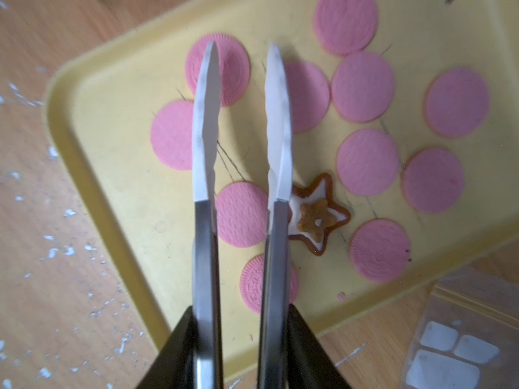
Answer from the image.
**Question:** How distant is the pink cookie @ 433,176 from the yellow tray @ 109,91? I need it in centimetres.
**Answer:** 23.1 centimetres

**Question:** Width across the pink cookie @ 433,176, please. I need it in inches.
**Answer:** 1.8 inches

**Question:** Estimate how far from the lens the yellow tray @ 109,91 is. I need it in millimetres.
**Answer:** 146 millimetres

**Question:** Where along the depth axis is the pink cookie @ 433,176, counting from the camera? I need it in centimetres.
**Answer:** 15.4 centimetres

